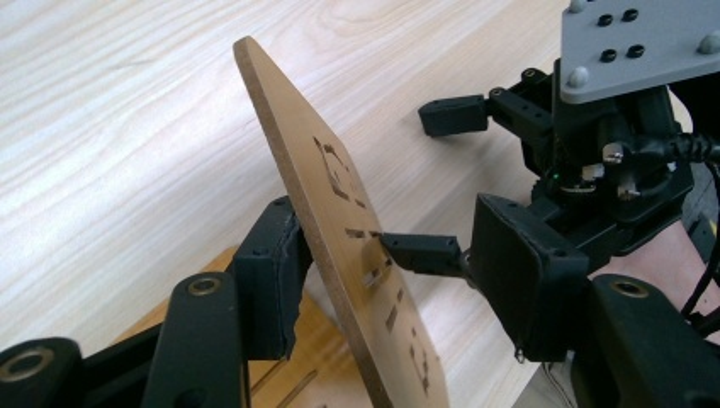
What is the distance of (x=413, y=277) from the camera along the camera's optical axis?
0.220 m

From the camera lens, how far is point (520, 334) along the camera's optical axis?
79mm

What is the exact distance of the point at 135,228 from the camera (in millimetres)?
189

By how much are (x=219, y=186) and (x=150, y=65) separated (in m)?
0.084

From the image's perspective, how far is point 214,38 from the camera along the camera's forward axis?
0.229m

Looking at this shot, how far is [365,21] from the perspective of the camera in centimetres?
26.4

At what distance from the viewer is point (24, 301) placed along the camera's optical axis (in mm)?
168

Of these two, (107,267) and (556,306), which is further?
(107,267)

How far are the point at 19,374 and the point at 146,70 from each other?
20.6 cm

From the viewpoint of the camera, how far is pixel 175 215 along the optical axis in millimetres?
195

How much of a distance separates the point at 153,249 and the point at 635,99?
0.218m

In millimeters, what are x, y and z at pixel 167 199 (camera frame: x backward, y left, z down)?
(-196, 103, -2)

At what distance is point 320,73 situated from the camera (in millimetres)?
242

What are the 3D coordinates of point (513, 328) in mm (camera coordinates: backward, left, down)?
(-82, -34, 28)

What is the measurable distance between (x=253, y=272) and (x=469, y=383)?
0.605 feet

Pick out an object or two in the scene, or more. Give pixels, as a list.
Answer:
- upright panel (340, 221)

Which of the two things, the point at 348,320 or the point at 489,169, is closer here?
the point at 348,320

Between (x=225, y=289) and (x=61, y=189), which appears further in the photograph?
(x=61, y=189)
